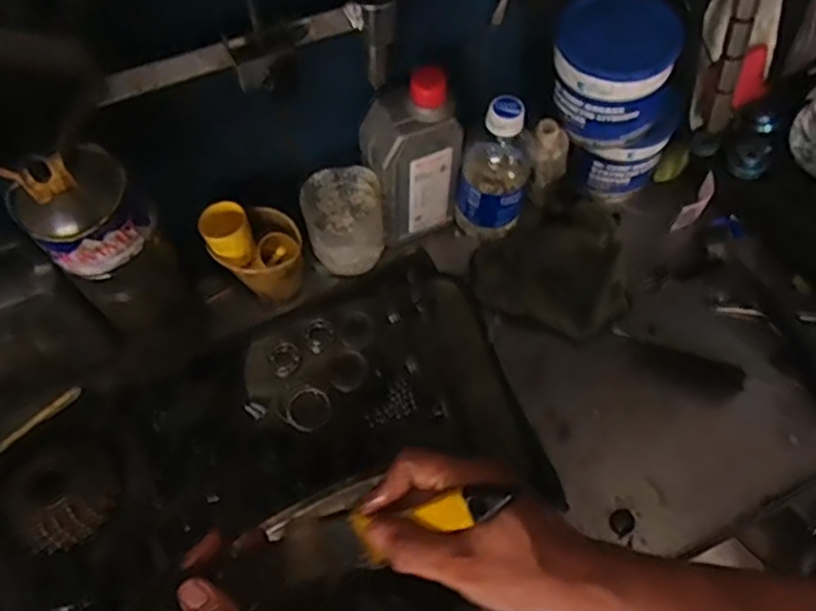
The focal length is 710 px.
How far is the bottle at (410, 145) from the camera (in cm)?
64.2
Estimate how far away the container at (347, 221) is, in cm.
65.5
